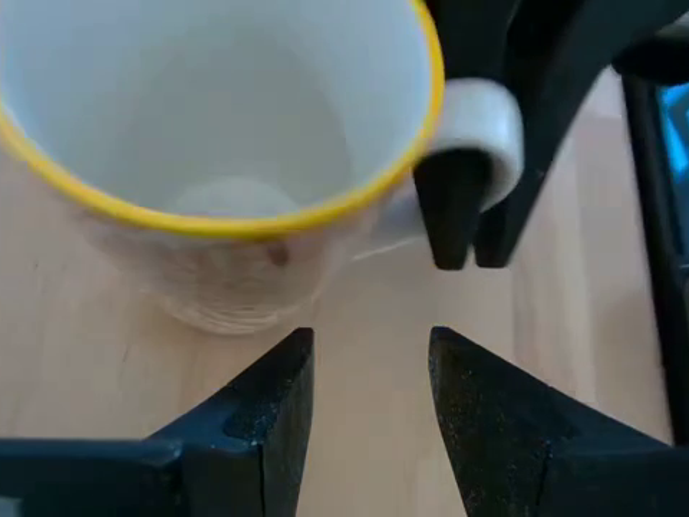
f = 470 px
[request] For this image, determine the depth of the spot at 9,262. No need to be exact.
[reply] about 0.16 m
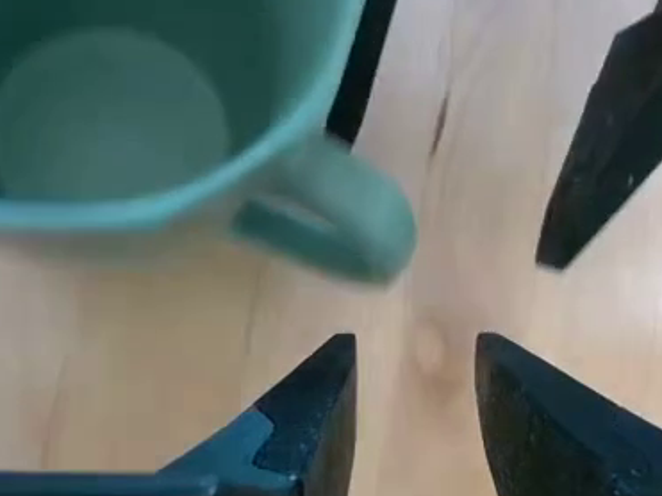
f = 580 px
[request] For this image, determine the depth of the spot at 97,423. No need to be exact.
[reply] about 0.16 m
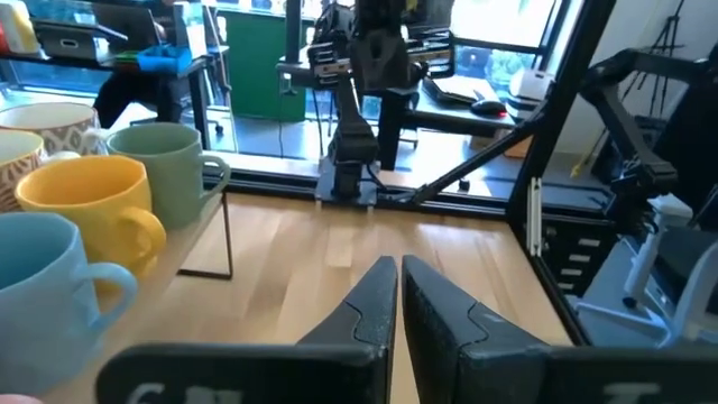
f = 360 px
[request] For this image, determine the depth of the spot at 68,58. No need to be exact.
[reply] about 1.81 m
